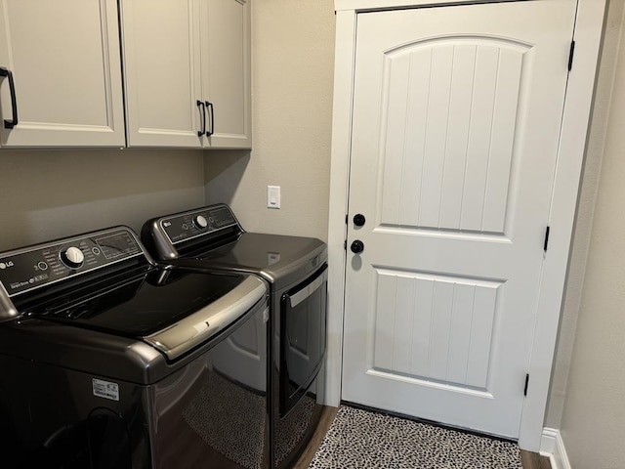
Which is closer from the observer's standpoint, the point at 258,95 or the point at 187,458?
the point at 187,458

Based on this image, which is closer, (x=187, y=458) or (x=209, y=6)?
(x=187, y=458)

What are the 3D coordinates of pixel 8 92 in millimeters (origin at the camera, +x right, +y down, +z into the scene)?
(-753, -352, 1067)

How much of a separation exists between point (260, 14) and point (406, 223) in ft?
4.20

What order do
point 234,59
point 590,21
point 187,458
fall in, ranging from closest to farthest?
point 187,458, point 590,21, point 234,59

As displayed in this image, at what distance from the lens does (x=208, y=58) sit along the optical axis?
1.85 meters

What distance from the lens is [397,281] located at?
218cm

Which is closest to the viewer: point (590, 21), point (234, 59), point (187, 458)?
point (187, 458)

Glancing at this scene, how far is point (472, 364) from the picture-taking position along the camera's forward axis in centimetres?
214

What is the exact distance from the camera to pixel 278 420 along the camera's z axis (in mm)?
1736

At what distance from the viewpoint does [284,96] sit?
221cm

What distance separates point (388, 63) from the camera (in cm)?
201

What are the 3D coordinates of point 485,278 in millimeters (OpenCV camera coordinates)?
(823, 211, 2047)

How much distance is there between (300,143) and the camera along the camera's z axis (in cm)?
224

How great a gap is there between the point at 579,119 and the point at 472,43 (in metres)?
0.55

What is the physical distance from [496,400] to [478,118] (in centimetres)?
136

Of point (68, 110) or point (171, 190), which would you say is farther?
point (171, 190)

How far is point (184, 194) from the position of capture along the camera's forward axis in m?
2.30

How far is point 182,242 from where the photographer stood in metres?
1.94

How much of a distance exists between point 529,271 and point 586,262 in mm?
228

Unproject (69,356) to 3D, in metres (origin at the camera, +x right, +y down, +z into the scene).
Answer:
(-0.61, 0.30, 1.08)

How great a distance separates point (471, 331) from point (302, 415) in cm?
91

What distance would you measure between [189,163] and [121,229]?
743mm
